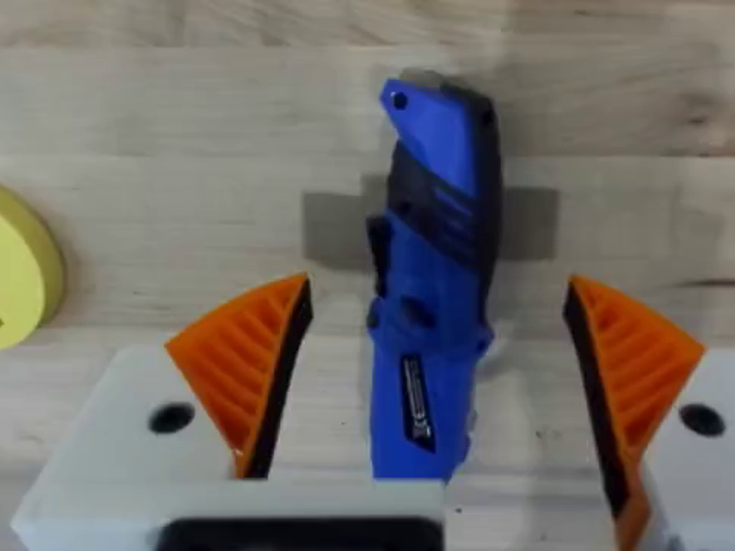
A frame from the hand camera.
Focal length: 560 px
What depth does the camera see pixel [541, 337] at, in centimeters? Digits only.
27
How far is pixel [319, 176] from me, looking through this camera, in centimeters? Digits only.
26
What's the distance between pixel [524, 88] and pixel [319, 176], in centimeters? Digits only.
10
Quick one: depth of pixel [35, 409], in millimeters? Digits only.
339
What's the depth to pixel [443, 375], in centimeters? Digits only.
24
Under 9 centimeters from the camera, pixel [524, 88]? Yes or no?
No
